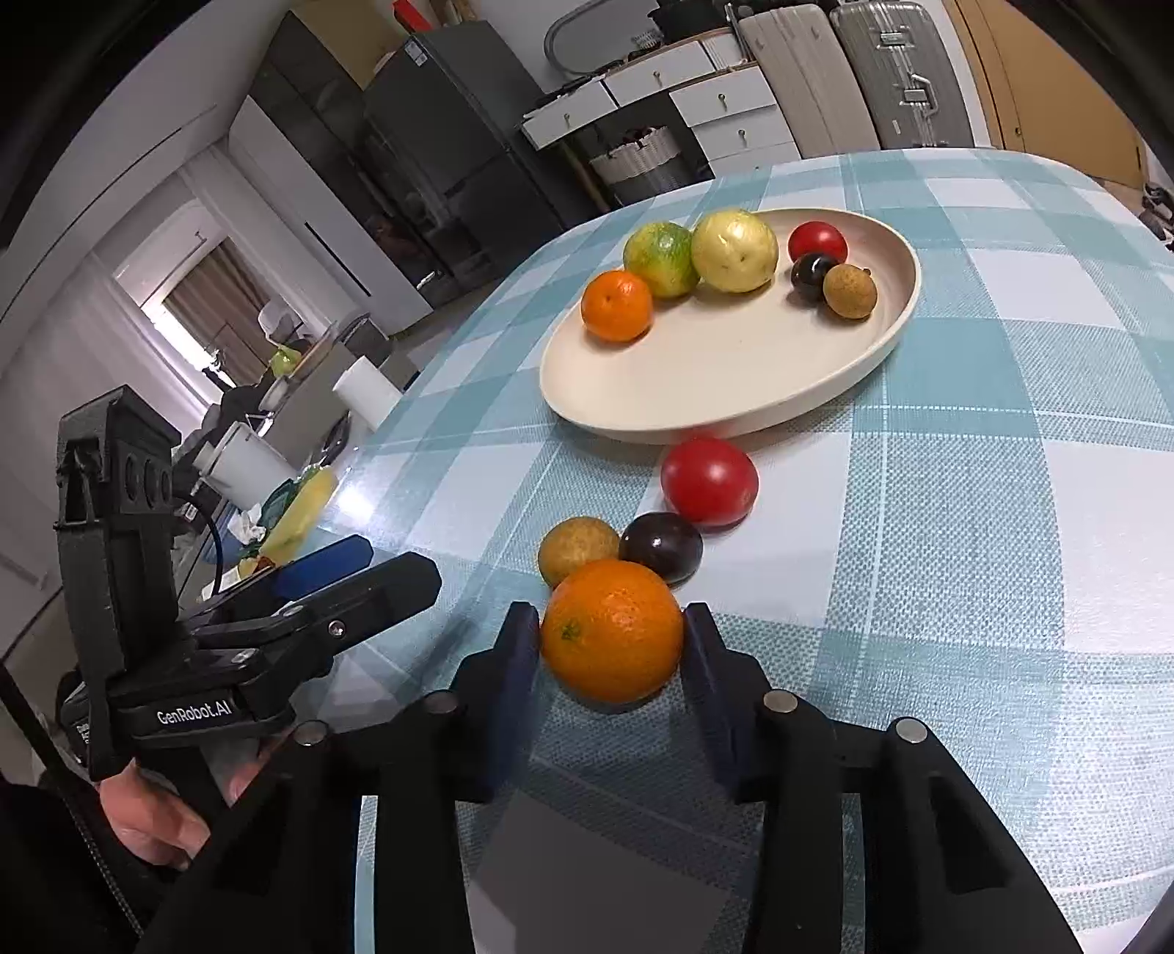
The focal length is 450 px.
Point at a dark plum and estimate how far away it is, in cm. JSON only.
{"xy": [661, 547], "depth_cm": 13.9}
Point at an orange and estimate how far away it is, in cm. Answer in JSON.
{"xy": [613, 632], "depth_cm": 10.9}
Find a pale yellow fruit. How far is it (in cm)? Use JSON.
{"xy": [734, 249], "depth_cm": 19.9}
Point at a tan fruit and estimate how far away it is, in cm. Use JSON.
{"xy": [578, 547], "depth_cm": 14.7}
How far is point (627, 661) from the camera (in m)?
0.11
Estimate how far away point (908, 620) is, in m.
0.10
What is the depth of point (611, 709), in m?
0.13
